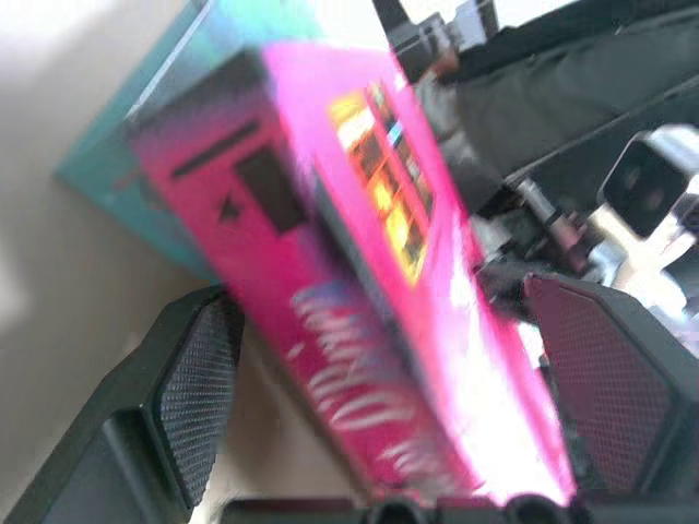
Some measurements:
What distance is the surface at (211, 207) from the camera at, in meters?

Depth: 0.075 m.

Compare the depth of the surface at (83, 19) and the surface at (451, 202); which is closer to the camera?

Should be the surface at (83, 19).

Which one is less deep in the scene, the surface at (60, 178) or the surface at (616, 275)?

The surface at (60, 178) is closest.

